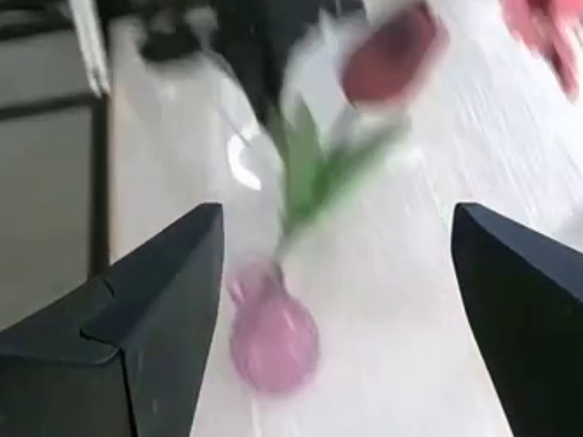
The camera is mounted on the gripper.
(1) Which sideways direction should the gripper take to line up with the pink vase located at 275,340?
a: left
b: right
Solution: a
(2) Down or up in the image: which way moves the gripper toward the pink vase located at 275,340?
a: down
b: up
Solution: a
